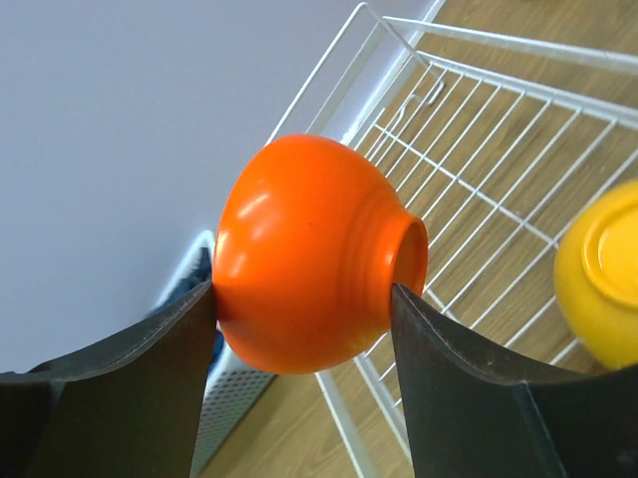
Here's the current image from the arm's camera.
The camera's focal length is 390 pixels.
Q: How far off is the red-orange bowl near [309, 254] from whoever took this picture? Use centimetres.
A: The depth is 13.4 centimetres.
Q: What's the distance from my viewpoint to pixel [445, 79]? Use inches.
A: Approximately 18.1 inches.
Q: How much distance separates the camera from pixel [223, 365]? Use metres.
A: That's 0.418 metres.
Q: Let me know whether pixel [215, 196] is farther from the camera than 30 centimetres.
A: yes
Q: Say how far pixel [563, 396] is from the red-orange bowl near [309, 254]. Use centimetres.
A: Around 9.6 centimetres.
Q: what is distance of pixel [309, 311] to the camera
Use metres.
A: It's 0.139 metres away.
